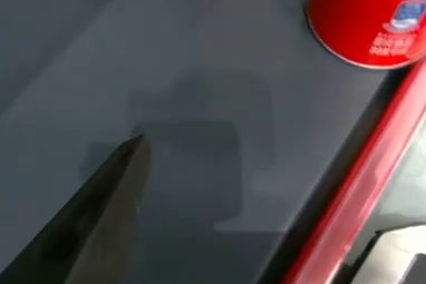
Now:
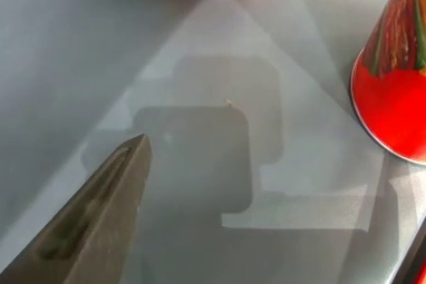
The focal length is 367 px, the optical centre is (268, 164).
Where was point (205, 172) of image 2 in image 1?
[194, 50]
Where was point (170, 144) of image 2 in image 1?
[163, 28]
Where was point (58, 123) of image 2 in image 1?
[66, 12]
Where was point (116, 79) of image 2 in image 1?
out of view
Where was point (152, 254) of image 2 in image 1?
[145, 112]
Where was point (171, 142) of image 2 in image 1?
[164, 27]
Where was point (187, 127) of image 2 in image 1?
[179, 16]
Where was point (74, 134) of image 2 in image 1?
[80, 20]
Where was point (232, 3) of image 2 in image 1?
out of view
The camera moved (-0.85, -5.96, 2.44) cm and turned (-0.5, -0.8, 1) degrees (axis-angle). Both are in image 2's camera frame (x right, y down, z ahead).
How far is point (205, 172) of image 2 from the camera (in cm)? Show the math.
Same point in image 1: (194, 50)
Lens distortion: small
Corrected for the turn = (194, 50) rotated by (0.5, 0.8, -1) degrees = (197, 48)
Parallax in y = 48 − 172 = -124 px
Pixels from centre = 48 − 164 = -116 px
Depth = (focal length × move down − pixels from centre × move ahead) ÷ parallax = (367 × (-5.96) − (-116) × 2.44) ÷ (-124) = (-2187.32 − (-283.04)) ÷ (-124) = -1904.28 ÷ (-124) = 15.4 cm
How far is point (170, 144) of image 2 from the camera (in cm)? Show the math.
Same point in image 1: (163, 28)
Lens distortion: small
Corrected for the turn = (163, 28) rotated by (0.5, 0.8, -1) degrees = (166, 27)
Parallax in y = 27 − 144 = -117 px
Pixels from centre = 27 − 164 = -137 px
Depth = (focal length × move down − pixels from centre × move ahead) ÷ parallax = (367 × (-5.96) − (-137) × 2.44) ÷ (-117) = (-2187.32 − (-334.28)) ÷ (-117) = -1853.04 ÷ (-117) = 15.8 cm
